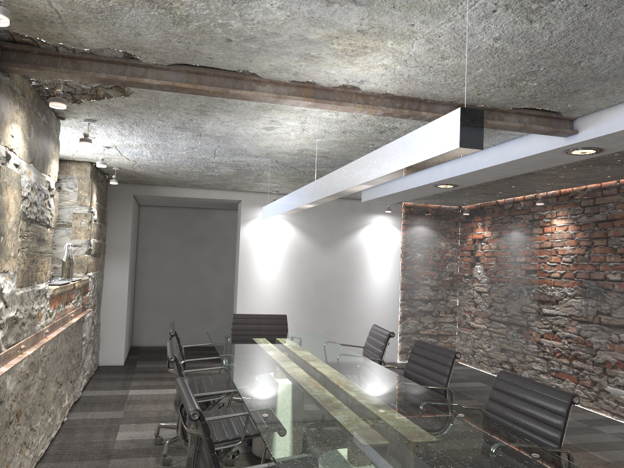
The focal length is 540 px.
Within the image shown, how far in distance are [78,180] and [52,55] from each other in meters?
2.89

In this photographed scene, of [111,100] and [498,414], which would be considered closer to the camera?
[498,414]

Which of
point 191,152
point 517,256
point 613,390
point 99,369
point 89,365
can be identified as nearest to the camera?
point 613,390

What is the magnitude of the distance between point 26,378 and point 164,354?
4.31 metres

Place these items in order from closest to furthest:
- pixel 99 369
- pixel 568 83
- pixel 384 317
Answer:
pixel 568 83
pixel 99 369
pixel 384 317

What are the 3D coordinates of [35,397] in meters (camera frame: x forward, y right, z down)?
(3.06, -1.57, 0.93)

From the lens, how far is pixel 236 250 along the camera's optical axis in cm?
699

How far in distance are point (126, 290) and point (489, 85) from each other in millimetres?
5082

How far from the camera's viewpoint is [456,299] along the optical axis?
584cm

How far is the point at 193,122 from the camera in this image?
3410mm

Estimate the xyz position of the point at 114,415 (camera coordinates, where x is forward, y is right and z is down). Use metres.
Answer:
(4.36, -1.59, 1.46)

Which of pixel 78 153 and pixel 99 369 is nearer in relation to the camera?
pixel 78 153

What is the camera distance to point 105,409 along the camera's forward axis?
452 centimetres

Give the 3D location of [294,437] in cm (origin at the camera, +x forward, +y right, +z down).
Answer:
(182, -6, 68)

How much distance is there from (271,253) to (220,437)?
4.30 meters

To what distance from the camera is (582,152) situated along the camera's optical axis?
317 centimetres

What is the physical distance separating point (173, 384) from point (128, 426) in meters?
1.39

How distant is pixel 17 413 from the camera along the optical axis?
277 cm

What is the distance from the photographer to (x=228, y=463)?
338cm

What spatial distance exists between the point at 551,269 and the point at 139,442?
11.3ft

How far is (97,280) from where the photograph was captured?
5741 millimetres

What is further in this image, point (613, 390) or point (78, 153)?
point (78, 153)

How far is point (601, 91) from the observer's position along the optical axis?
2535mm
